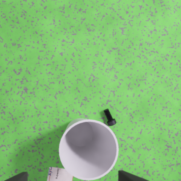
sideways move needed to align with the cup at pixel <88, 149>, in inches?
1.5 inches right.

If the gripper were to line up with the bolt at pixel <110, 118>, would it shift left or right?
Right.

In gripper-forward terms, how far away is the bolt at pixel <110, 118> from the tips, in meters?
0.210 meters.

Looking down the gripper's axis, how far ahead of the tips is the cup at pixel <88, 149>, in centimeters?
19.4 centimeters.

